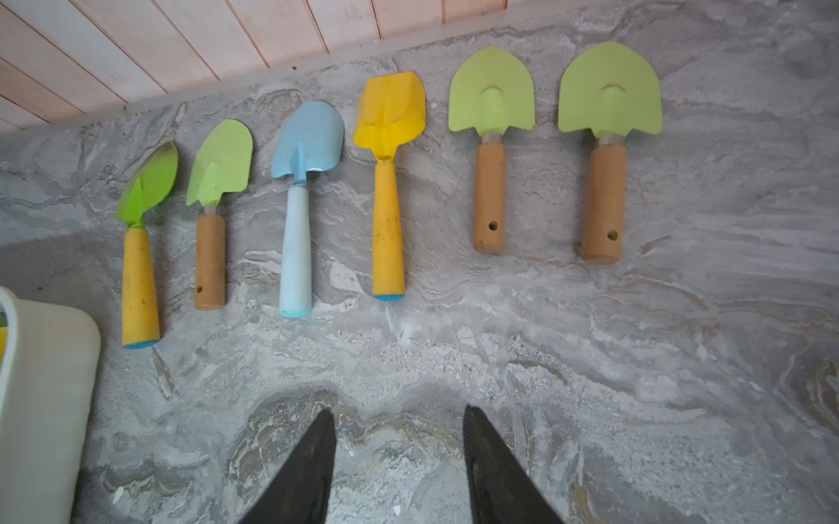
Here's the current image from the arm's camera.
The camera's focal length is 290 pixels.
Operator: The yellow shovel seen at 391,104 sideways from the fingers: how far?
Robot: 0.5 in left.
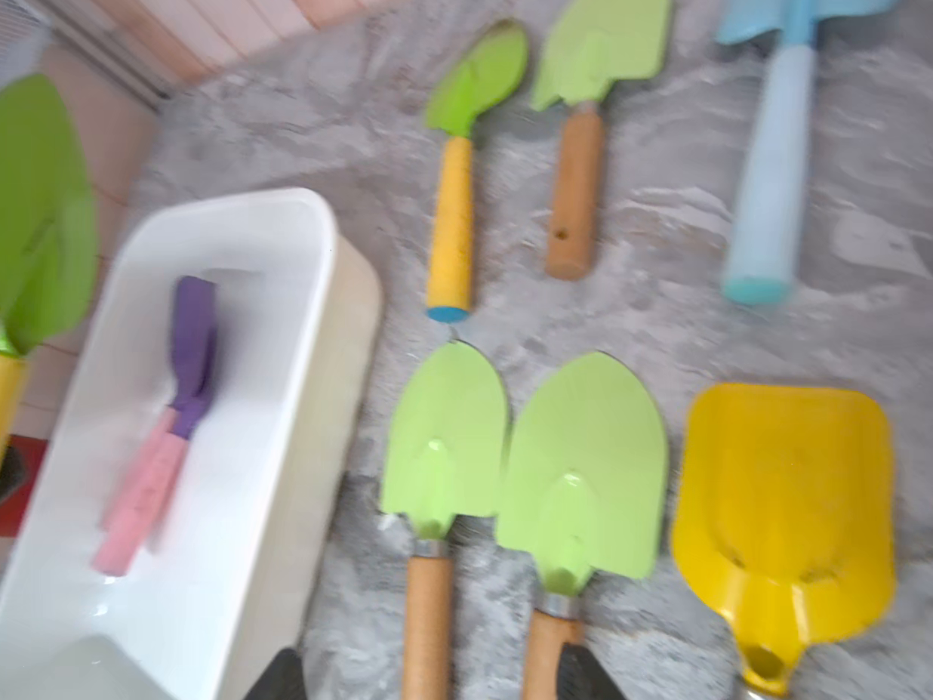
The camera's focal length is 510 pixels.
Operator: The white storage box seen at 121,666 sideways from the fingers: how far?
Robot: 9.3 in left.
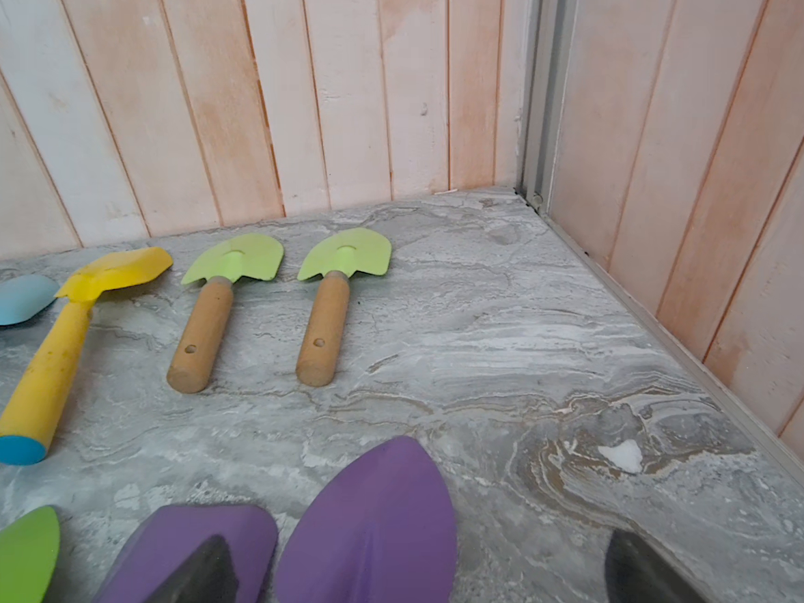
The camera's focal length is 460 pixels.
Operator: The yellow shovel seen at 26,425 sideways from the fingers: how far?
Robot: 8.3 in left.
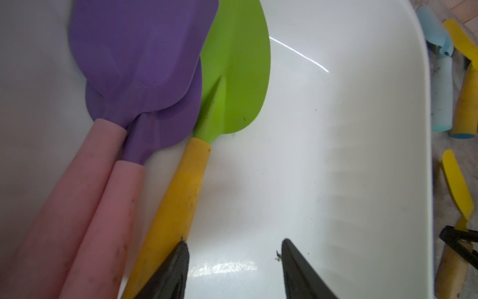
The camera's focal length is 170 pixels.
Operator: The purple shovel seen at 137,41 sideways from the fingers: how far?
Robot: 2.4 in left.
